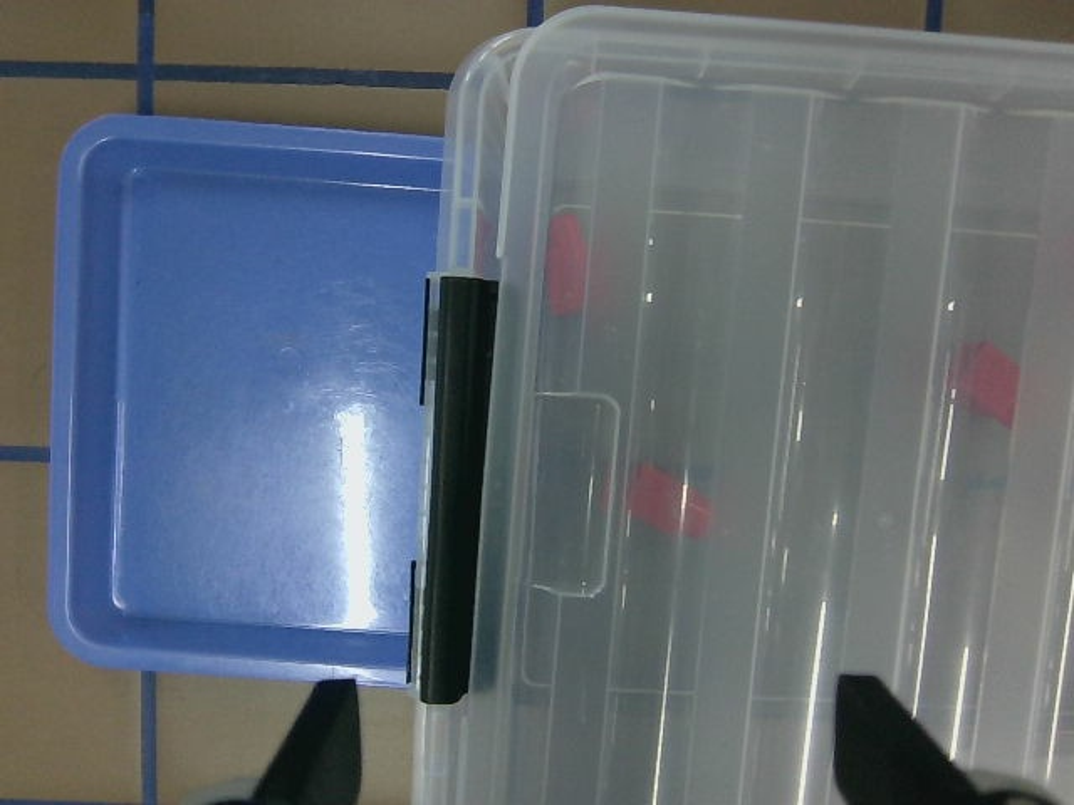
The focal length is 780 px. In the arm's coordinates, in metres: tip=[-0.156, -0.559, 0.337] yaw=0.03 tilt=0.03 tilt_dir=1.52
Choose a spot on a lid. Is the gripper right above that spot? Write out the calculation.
Lid: at (244, 264)
Going straight down, the gripper lands at: (560, 458)
Offset right in the picture ≈ -0.195 m
Offset up in the picture ≈ 0.125 m
Picture right, in the arm's axes = (cos(yaw), sin(yaw)) = (cos(0.03), sin(0.03)) = (1.000, 0.030)
Picture up, in the arm's axes = (-sin(yaw), cos(yaw)) = (-0.030, 1.000)
Move = offset right × picture right + offset up × picture up = -0.195 × (1.000, 0.030) + 0.125 × (-0.030, 1.000) = (-0.199, 0.119) m
Goal = tip + move = (-0.156, -0.559) + (-0.199, 0.119) = (-0.355, -0.440) m
Length of the move = √((-0.199)² + 0.119²) = 0.232 m
Lined up (within 0.02 m)? 0.232 ≥ 0.02, so no
